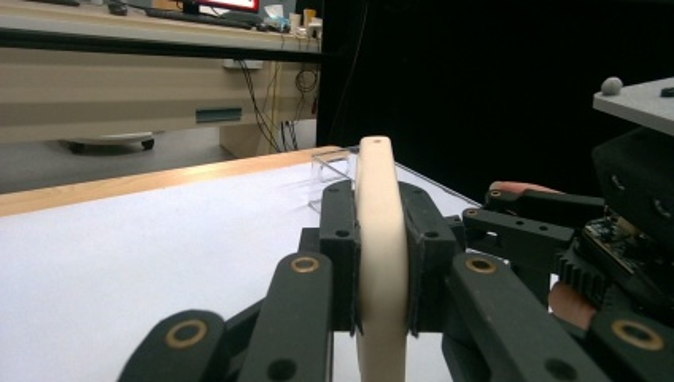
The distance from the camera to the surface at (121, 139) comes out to 71 inches.
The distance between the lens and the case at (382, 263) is 3 inches.
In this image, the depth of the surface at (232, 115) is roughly 63 inches.
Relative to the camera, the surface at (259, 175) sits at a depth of 21 inches.
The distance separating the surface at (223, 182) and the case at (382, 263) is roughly 18 inches.
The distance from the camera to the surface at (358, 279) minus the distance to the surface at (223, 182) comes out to -16 inches.
